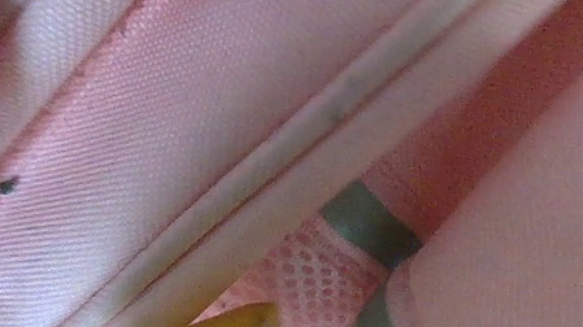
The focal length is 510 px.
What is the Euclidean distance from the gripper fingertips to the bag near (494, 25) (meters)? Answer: 0.058 meters
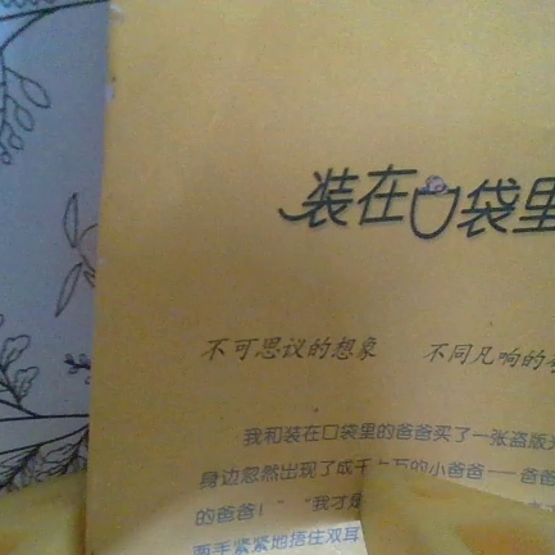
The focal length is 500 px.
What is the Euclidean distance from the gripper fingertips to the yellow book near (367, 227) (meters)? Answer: 0.053 meters
